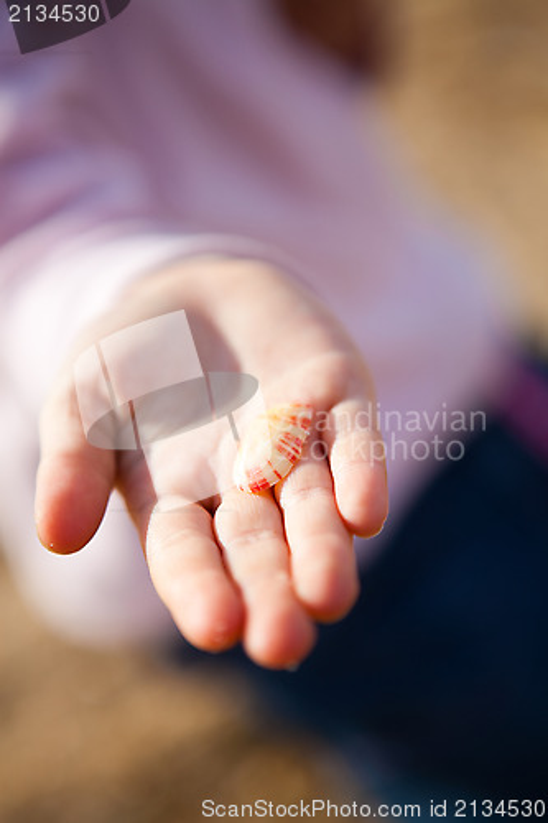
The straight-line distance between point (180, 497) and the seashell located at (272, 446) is 0.9 inches.
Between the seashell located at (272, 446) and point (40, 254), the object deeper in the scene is point (40, 254).
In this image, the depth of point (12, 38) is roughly 11.5 inches.
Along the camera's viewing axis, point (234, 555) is 8.7 inches out.
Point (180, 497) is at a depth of 9.4 inches.
